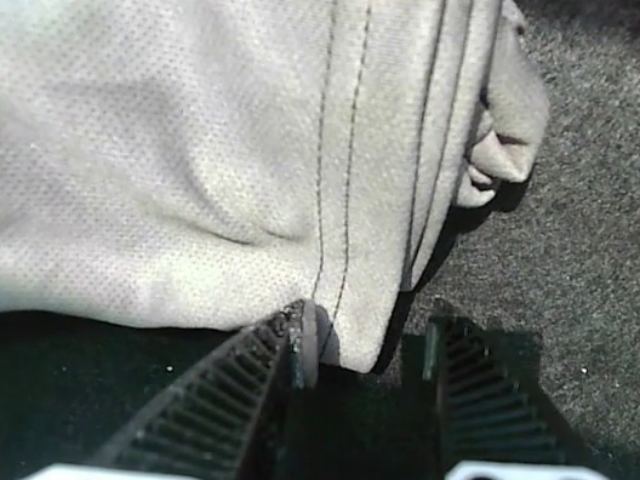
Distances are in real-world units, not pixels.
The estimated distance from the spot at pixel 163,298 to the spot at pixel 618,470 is 0.140 meters.
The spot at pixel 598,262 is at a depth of 0.145 meters.
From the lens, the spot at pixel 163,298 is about 0.131 meters away.
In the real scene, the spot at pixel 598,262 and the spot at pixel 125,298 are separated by 0.120 meters, point to point.
